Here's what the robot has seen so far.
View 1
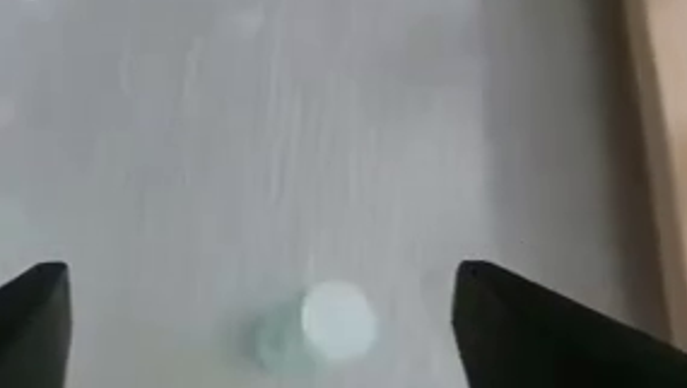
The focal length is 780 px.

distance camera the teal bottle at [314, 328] 252 millimetres
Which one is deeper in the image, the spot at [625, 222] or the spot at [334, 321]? the spot at [625, 222]
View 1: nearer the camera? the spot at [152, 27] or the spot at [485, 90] the spot at [152, 27]
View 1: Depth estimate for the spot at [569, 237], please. 379 millimetres
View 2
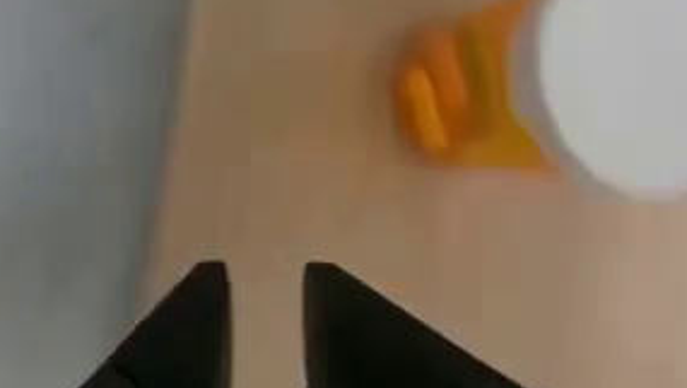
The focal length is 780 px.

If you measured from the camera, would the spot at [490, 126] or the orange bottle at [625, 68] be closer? the orange bottle at [625, 68]
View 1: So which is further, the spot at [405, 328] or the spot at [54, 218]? the spot at [405, 328]
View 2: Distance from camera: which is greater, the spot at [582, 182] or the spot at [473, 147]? the spot at [473, 147]
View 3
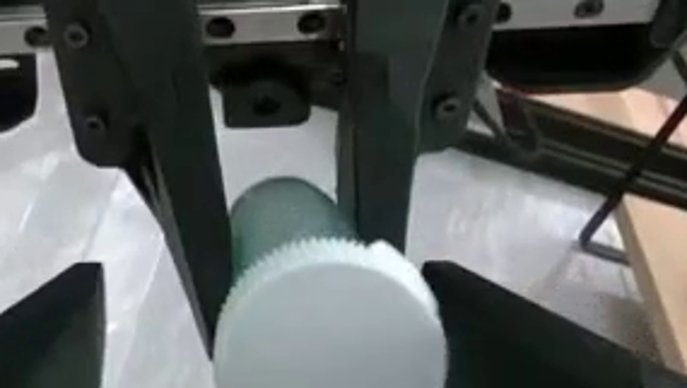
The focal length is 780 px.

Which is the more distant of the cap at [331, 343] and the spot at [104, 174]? the spot at [104, 174]
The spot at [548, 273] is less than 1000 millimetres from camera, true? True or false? true
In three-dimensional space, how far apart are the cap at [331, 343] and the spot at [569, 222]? 461 millimetres
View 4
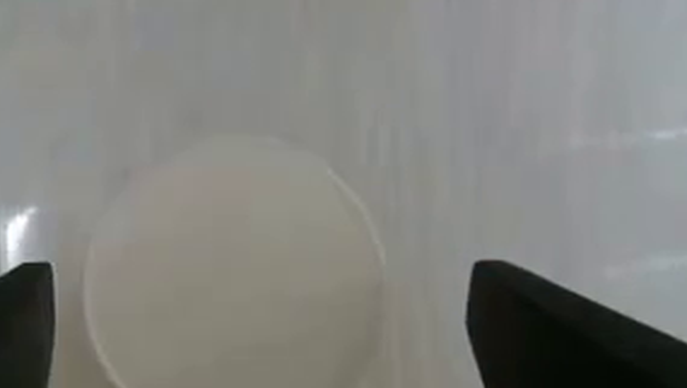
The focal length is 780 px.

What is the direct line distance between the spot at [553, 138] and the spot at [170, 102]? 90 millimetres
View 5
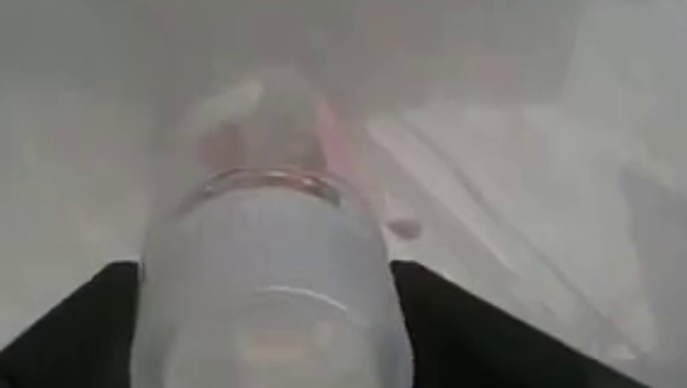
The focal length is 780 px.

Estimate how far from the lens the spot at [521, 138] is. 143 millimetres
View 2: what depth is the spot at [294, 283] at 191 millimetres
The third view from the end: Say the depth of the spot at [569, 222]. 536 millimetres
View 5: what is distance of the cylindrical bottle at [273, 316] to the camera 84 millimetres
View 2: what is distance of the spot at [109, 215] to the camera 217 millimetres
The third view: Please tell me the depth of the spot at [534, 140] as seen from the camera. 564 millimetres
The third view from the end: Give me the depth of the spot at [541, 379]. 86 millimetres
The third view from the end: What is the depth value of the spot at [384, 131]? 147 millimetres
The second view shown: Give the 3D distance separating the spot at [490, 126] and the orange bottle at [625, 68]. 37 millimetres
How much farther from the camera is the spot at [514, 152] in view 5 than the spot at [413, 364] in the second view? 65 millimetres
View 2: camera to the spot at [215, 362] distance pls 77 millimetres
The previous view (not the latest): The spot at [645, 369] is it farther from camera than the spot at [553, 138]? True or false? false
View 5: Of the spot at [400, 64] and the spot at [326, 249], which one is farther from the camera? the spot at [400, 64]
